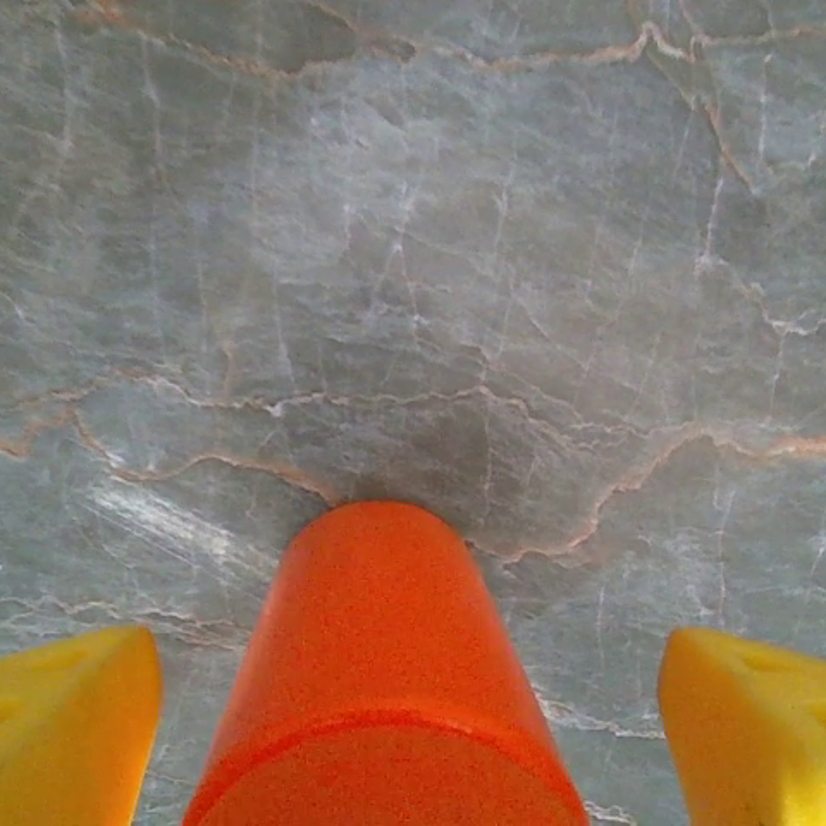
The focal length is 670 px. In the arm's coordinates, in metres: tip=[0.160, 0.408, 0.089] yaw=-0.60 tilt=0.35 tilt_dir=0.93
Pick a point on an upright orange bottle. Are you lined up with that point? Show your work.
Upright orange bottle: at (376, 671)
Spot straight below the gripper: (412, 660)
Error right in the picture ≈ -0.005 m
Error up in the picture ≈ 0.005 m
Picture right, in the arm's axes = (cos(yaw), sin(yaw)) = (cos(-0.60), sin(-0.60)) = (0.825, -0.565)
Picture up, in the arm's axes = (-sin(yaw), cos(yaw)) = (0.565, 0.825)
Move = error right · picture right + error up · picture up = -0.005 · (0.825, -0.565) + 0.005 · (0.565, 0.825) = (-0.001, 0.007) m
Goal = tip + move = (0.160, 0.408) + (-0.001, 0.007) = (0.159, 0.415) m
Distance to move = √((-0.001)² + 0.007²) = 0.007 m
Lined up (within 0.02 m)? 0.007 < 0.02, so yes
